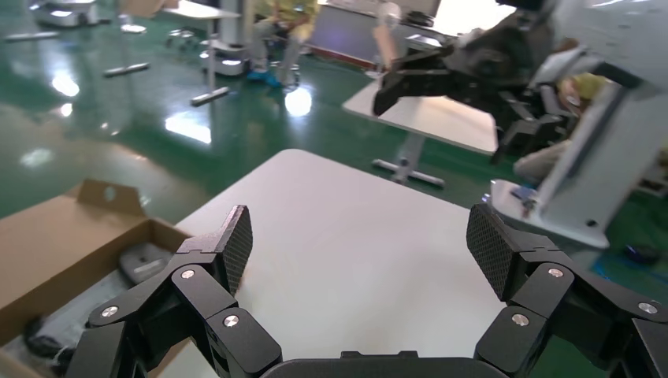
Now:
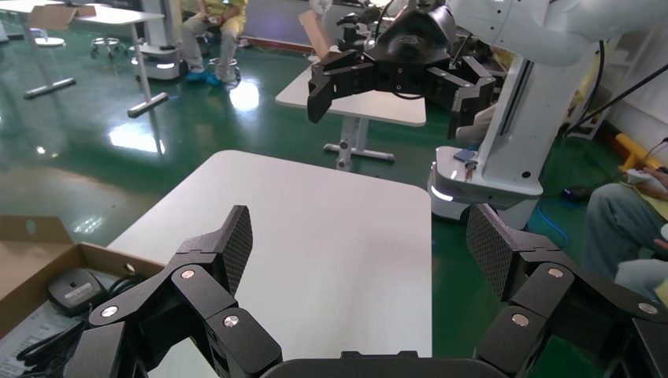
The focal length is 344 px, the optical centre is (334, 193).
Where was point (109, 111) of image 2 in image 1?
[173, 98]
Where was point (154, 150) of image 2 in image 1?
[207, 141]
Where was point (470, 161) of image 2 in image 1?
[529, 199]
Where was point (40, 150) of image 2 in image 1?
[104, 125]
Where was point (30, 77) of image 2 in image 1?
[110, 58]
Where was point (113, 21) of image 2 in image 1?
[193, 15]
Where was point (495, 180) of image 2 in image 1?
[555, 224]
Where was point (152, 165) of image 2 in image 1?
[204, 154]
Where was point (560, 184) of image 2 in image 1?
[622, 239]
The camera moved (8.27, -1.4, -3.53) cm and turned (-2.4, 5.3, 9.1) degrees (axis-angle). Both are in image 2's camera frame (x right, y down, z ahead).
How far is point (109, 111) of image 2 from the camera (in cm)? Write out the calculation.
In image 1: (173, 98)
Lens distortion: small
Corrected for the turn = (173, 98) rotated by (2.4, -5.3, -9.1) degrees = (115, 108)
Parallax in x = 115 - 109 = 6 px, too small to triangulate
Depth by eye ≈ 291.4 cm
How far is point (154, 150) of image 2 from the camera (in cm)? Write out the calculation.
In image 1: (207, 141)
Lens distortion: small
Corrected for the turn = (207, 141) rotated by (2.4, -5.3, -9.1) degrees = (160, 148)
Parallax in x = 160 - 154 = 6 px, too small to triangulate
Depth by eye ≈ 240.4 cm
